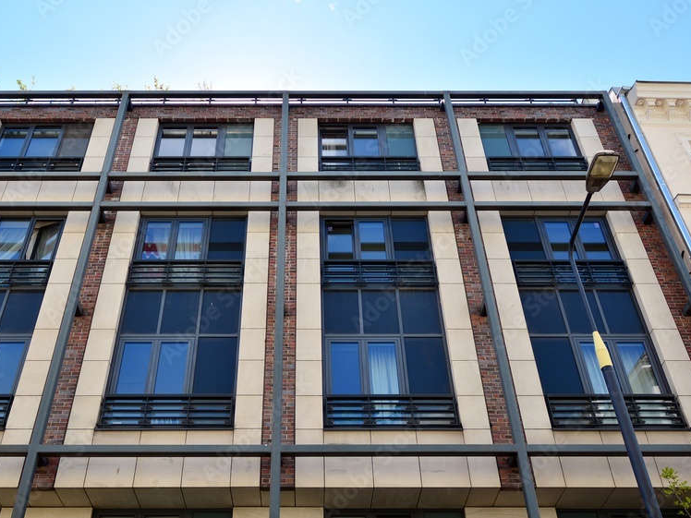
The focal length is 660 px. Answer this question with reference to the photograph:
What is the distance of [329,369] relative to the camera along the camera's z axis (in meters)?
14.0

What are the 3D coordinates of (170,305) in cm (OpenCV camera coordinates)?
(-400, 106, 1483)

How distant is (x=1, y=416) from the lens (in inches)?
499

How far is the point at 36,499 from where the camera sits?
11.9m

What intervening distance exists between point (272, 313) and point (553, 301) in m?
6.47

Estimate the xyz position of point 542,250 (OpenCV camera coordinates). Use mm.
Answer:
(4787, -203, 16408)

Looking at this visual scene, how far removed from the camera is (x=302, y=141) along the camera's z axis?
710 inches

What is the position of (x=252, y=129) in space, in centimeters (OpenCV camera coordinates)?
(-264, -368, 1860)

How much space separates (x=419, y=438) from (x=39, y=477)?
23.6 feet

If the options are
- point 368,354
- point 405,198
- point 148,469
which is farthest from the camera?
point 405,198

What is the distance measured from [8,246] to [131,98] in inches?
222

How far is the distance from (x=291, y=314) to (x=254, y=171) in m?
4.66

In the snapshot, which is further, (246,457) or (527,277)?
(527,277)

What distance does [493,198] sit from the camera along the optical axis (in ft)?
55.8

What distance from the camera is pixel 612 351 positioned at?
48.0 feet

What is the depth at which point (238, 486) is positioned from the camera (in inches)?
473

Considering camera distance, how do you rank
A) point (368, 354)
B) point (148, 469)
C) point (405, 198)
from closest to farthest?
point (148, 469) → point (368, 354) → point (405, 198)

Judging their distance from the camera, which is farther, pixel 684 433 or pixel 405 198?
pixel 405 198

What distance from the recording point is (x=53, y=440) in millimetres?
12320

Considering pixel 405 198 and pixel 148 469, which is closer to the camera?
pixel 148 469

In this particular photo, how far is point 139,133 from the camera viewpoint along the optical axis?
1801 centimetres

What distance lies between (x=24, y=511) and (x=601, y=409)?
11.2 meters

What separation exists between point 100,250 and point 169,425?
4.93m
